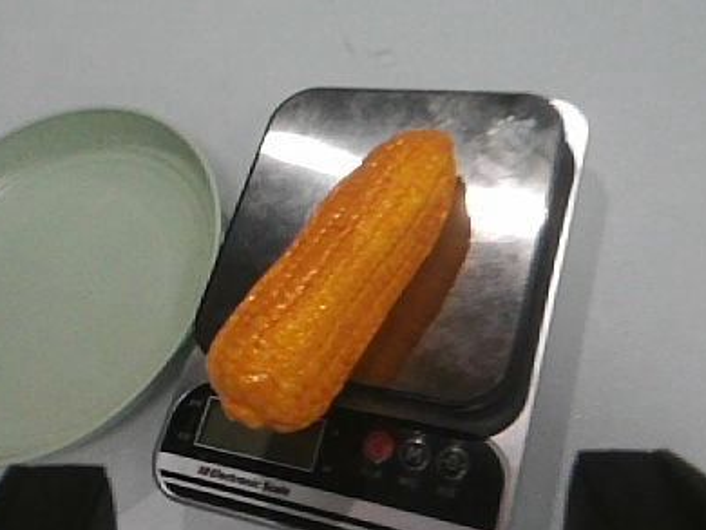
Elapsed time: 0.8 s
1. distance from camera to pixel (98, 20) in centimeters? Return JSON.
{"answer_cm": 55.6}
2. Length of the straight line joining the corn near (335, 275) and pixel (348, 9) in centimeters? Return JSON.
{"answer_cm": 22.4}
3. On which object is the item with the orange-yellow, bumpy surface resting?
On the electronic scale.
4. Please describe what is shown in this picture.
An orange-yellow ear of corn, apparently artificial, rests on an electronic scale beside a pale green plate on a light surface.
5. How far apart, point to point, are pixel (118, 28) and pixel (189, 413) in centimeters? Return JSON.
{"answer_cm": 28.3}
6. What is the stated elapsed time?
The stated elapsed time is 0.8 seconds.
